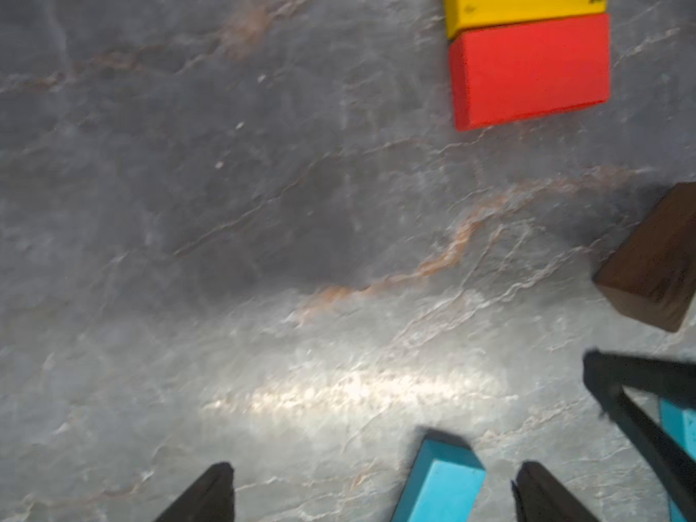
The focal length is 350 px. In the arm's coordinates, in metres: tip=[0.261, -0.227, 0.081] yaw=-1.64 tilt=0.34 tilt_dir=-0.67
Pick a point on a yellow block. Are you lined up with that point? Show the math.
Yellow block: at (483, 2)
Going straight down, the gripper lands at: (339, 373)
Error right in the image ≈ 0.052 m
Error up in the image ≈ 0.136 m
Image right, in the arm's axes = (cos(yaw), sin(yaw)) = (cos(-1.64), sin(-1.64)) = (-0.069, -0.998)
Image up, in the arm's axes = (-sin(yaw), cos(yaw)) = (0.998, -0.069)
Move = error right · image right + error up · image up = 0.052 · (-0.069, -0.998) + 0.136 · (0.998, -0.069) = (0.132, -0.061) m
Target = tip + move = (0.261, -0.227) + (0.132, -0.061) = (0.393, -0.288) m
Length of the move = √(0.132² + (-0.061)²) = 0.145 m
Lined up (within 0.02 m)? 0.145 ≥ 0.02, so no
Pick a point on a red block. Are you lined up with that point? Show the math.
Red block: at (528, 69)
Going straight down, the gripper lands at: (339, 373)
Error right in the image ≈ 0.071 m
Error up in the image ≈ 0.116 m
Image right, in the arm's axes = (cos(yaw), sin(yaw)) = (cos(-1.64), sin(-1.64)) = (-0.069, -0.998)
Image up, in the arm's axes = (-sin(yaw), cos(yaw)) = (0.998, -0.069)
Move = error right · image right + error up · image up = 0.071 · (-0.069, -0.998) + 0.116 · (0.998, -0.069) = (0.111, -0.079) m
Target = tip + move = (0.261, -0.227) + (0.111, -0.079) = (0.372, -0.306) m
Length of the move = √(0.111² + (-0.079)²) = 0.136 m
Lined up (within 0.02 m)? 0.136 ≥ 0.02, so no
